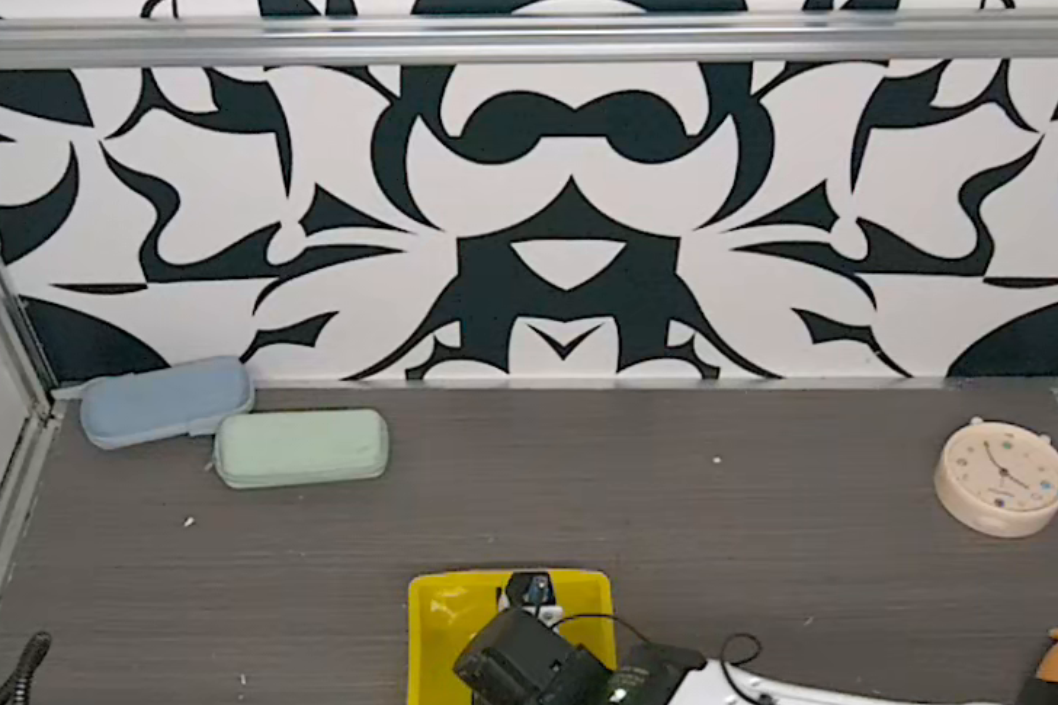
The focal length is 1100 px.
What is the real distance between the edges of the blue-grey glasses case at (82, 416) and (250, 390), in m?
0.178
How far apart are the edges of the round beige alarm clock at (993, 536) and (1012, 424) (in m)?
0.136
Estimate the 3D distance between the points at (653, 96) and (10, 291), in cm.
69.5
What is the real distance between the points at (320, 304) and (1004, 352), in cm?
76.9
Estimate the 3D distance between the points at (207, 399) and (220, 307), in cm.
10.1
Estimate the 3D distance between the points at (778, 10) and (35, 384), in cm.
87.2
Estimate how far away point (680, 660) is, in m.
0.640
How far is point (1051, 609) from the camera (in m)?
1.104
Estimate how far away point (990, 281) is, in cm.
117.7
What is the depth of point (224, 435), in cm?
115.2
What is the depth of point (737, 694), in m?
0.600
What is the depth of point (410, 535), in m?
1.114
